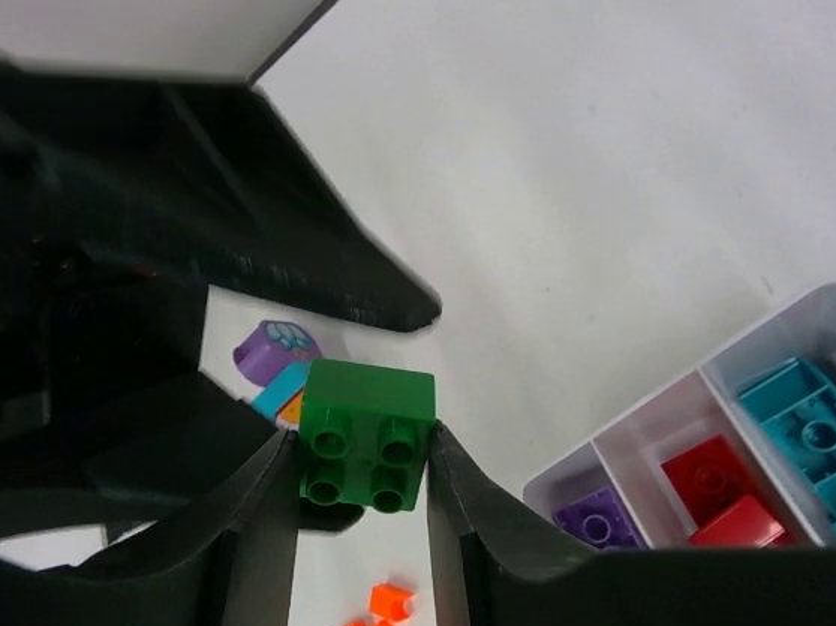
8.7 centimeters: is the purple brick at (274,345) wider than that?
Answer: No.
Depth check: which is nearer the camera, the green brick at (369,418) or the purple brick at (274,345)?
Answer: green brick
